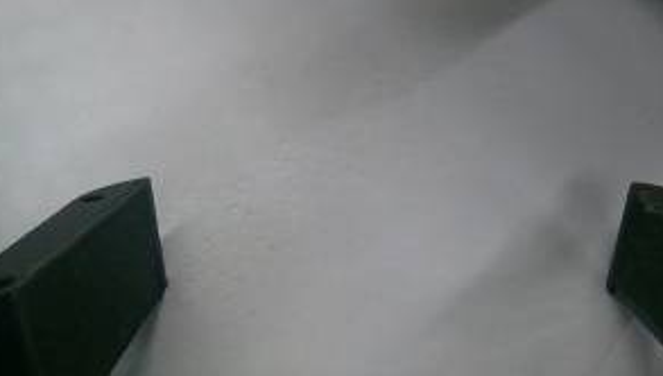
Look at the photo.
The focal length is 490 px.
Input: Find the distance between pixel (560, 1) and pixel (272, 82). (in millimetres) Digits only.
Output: 81
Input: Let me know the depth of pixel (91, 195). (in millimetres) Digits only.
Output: 81
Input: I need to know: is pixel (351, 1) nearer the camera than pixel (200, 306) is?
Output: No.
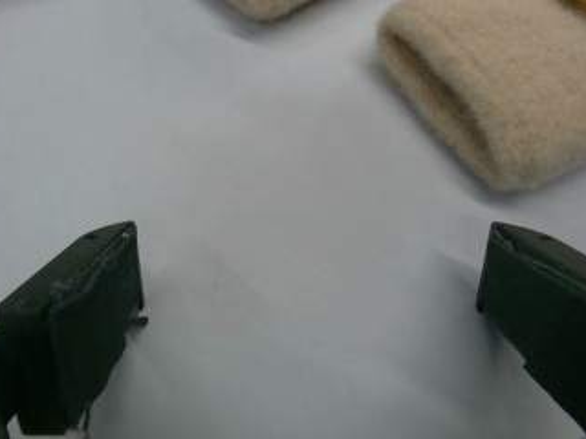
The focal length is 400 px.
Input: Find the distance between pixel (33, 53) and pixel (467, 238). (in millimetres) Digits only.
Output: 162
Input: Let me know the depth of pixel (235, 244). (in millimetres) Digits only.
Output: 110
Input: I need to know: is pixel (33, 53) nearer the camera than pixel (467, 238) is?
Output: No.
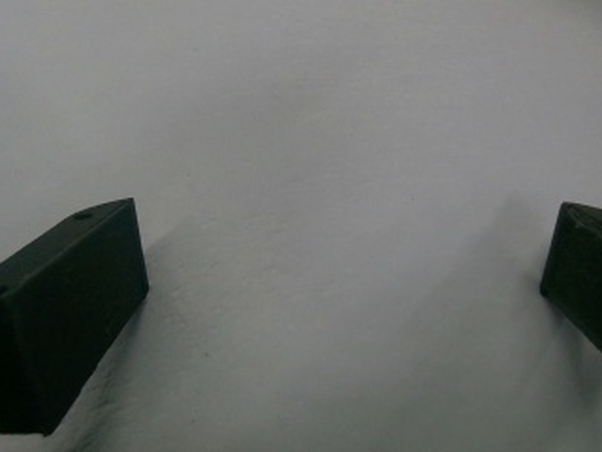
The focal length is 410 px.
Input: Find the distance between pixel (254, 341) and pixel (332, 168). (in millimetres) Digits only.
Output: 49
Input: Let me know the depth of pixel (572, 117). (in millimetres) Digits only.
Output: 117
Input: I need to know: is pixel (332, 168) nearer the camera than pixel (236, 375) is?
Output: No.
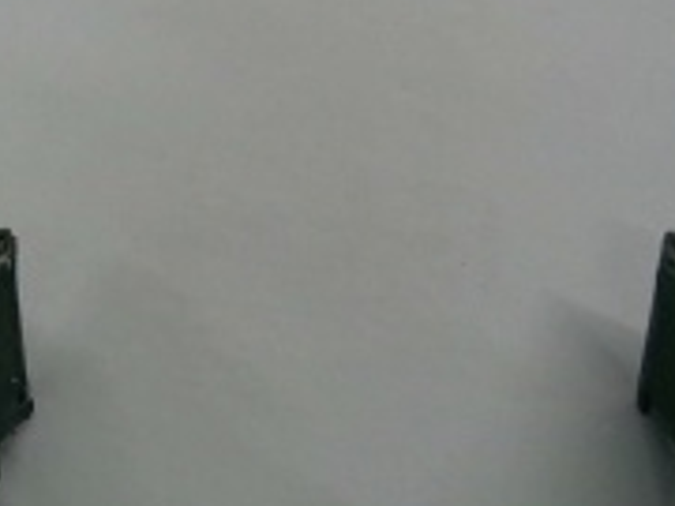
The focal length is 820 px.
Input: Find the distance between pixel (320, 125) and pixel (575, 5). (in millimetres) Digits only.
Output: 51
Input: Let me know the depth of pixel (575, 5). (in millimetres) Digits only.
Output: 142
